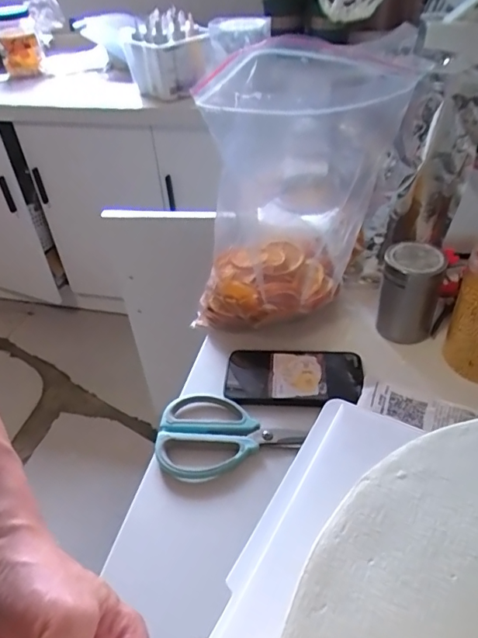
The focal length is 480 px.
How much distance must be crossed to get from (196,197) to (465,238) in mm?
809

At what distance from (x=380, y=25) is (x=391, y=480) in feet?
5.061

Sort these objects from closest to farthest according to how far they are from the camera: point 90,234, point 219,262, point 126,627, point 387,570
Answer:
point 387,570 < point 126,627 < point 219,262 < point 90,234

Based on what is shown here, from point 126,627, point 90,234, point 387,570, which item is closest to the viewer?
point 387,570

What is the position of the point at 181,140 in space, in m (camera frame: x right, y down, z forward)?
(-0.147, -0.458, 1.243)

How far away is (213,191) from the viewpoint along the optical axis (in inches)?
49.17

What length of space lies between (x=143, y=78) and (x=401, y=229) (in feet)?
3.186

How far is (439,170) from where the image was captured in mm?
536

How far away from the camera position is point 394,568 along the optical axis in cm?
16.4

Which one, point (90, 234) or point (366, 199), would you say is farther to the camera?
point (90, 234)

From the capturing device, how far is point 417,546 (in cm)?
16.8

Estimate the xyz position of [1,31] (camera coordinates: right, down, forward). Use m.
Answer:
(-0.717, -0.870, 1.462)

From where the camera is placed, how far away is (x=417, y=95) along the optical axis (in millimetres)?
505

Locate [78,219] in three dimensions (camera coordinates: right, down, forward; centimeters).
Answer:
(-48.5, -30.2, 146.3)

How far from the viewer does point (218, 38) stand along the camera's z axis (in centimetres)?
117.8

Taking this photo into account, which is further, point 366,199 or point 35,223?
point 35,223

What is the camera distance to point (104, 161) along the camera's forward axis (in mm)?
1326

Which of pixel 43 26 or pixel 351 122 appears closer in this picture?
pixel 351 122

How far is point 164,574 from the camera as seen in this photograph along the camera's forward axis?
1.386 feet

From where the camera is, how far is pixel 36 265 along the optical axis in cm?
163.1

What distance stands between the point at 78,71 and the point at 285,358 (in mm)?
1445

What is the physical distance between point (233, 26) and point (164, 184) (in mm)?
438

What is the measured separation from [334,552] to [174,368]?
128.5 cm
